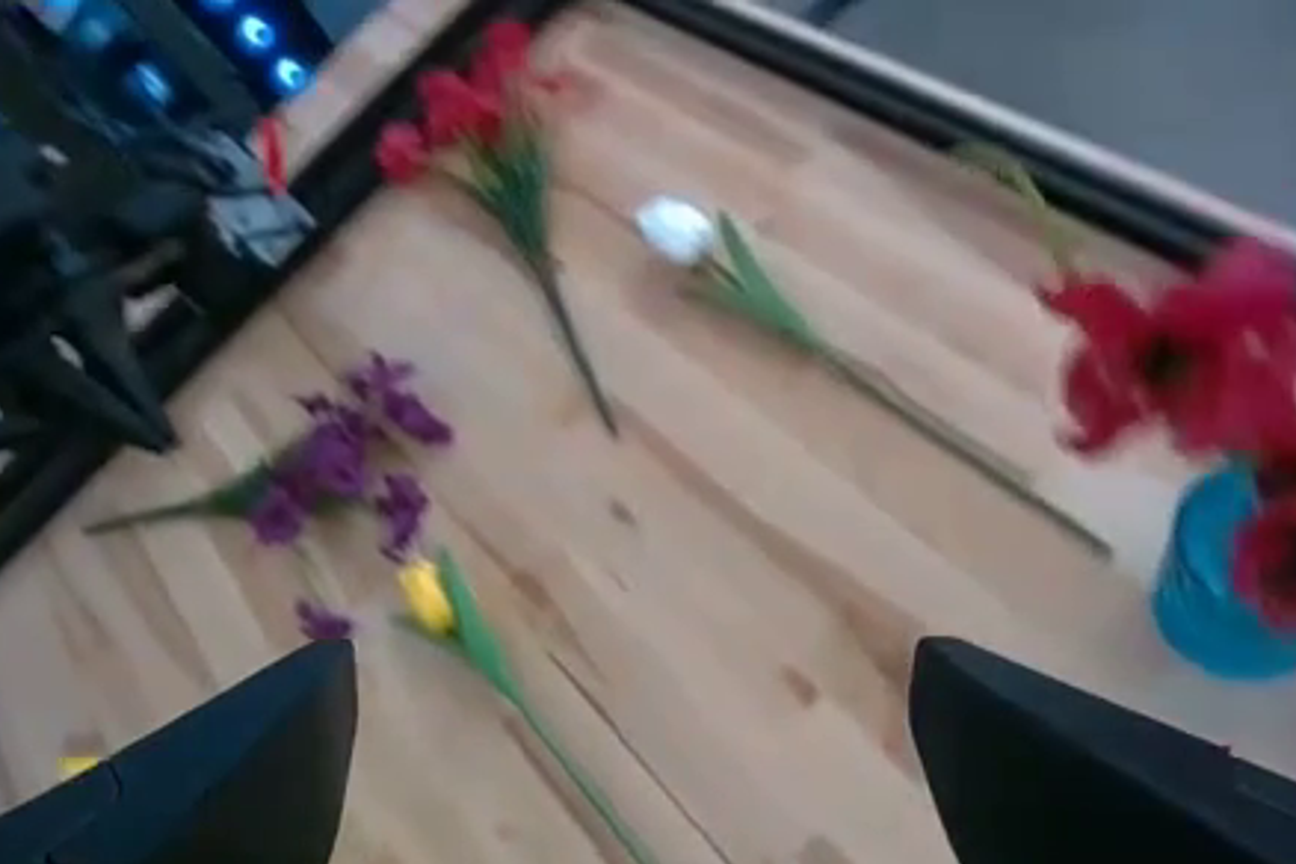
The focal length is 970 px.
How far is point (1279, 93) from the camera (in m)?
1.35
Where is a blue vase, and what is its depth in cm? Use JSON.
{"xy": [1211, 625], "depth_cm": 36.2}
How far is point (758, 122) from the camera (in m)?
0.62
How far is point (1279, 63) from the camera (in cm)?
136.5
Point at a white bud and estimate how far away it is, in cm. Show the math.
Position in the image: (673, 223)
Endpoints: (650, 202), (705, 256)
Size in the image = √((705 − 650)² + (256 − 202)²) = 77 px
Real size ≈ 4.8 cm
Depth = focal length × real size / size in the image = 970 × 4.8 / 77 = 60.5 cm
